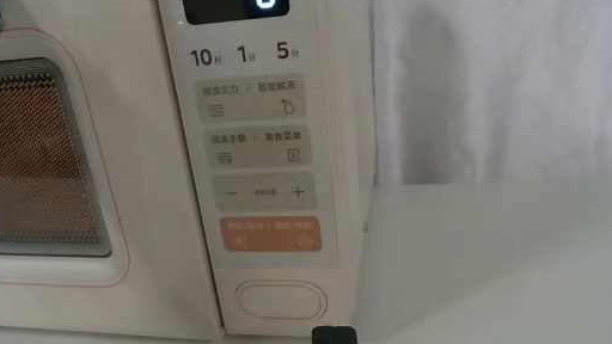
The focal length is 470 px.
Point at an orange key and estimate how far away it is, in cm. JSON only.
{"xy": [270, 235], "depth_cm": 27.2}
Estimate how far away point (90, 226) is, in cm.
30.0
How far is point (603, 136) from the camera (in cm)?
55.0
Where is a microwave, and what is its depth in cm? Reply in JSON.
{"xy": [269, 137], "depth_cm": 24.8}
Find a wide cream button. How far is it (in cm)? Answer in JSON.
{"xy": [280, 301], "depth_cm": 29.0}
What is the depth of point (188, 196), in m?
0.271
